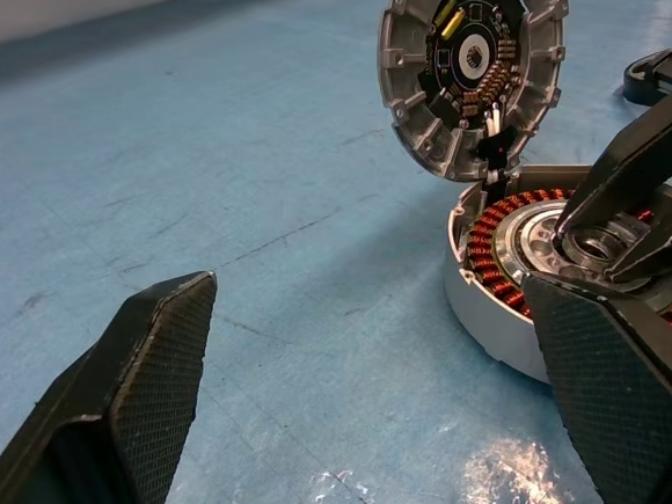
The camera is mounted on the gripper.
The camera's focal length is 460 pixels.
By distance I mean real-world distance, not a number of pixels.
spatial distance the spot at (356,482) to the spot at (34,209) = 226mm.
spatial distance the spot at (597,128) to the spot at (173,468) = 292mm.
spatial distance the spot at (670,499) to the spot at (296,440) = 102mm.
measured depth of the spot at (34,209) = 245mm.
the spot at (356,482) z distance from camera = 131mm.
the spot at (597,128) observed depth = 273mm.
